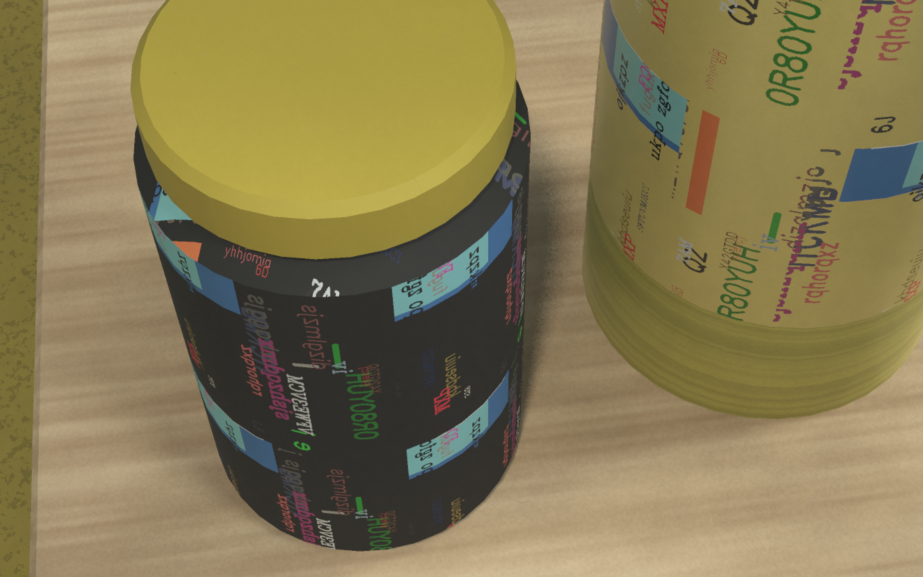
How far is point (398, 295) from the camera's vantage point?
0.865 feet

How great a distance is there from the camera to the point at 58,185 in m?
0.41

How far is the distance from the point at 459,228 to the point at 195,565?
0.414 feet

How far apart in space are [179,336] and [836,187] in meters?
0.17

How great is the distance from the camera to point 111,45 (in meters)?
0.44

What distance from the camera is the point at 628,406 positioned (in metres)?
0.37

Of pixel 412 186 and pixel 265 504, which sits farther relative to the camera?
pixel 265 504

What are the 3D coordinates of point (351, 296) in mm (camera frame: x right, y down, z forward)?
(-19, 1, 260)

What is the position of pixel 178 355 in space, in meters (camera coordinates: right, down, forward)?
(-0.070, 0.016, 0.380)

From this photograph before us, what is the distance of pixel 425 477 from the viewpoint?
0.32m

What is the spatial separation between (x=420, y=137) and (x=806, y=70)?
7.0 cm

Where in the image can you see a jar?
[343, 250]

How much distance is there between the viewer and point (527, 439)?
1.200ft

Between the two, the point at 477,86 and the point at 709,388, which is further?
the point at 709,388

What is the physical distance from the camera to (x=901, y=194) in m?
0.30

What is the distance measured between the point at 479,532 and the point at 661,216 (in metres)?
0.09

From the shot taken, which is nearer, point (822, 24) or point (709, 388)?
point (822, 24)

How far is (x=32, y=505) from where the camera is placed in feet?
1.18
